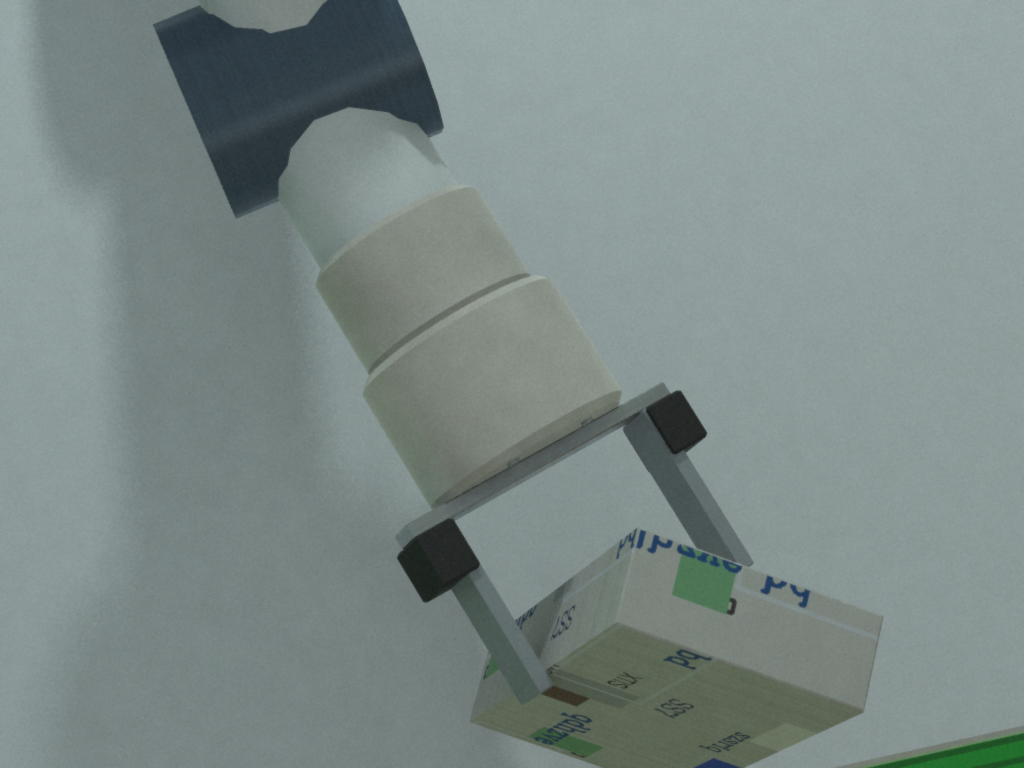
A straight line from the point at (466, 393) to the box at (683, 662) would be 12.7 centimetres long.
The distance from the point at (711, 374) to the point at (439, 602) is 15.4 centimetres.
The point at (616, 457) and the box at (683, 662) differ in depth, and the closer of them is the box at (683, 662).
For the point at (466, 393) versus the point at (439, 602), closer to the camera is the point at (466, 393).
